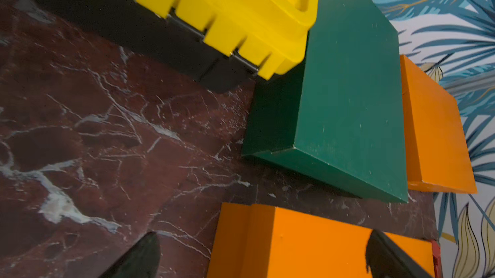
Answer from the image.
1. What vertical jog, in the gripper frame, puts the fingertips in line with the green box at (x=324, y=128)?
Down: 0.048 m
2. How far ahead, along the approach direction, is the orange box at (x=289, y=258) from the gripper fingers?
Around 0.063 m
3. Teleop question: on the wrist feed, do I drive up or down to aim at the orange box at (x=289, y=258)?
Down
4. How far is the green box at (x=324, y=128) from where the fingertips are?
Around 0.189 m
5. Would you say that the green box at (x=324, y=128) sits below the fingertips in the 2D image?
No
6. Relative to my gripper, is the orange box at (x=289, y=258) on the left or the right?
Right
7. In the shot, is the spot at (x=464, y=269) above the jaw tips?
No
